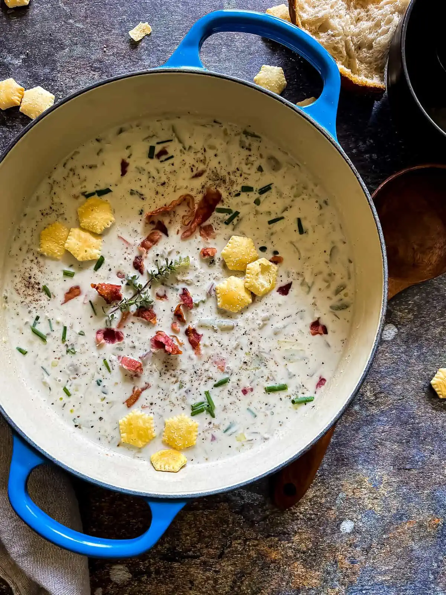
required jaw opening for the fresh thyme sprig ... 2.2 centimeters
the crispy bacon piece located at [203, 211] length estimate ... 4.1 centimeters
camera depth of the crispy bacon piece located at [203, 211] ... 48.9 centimeters
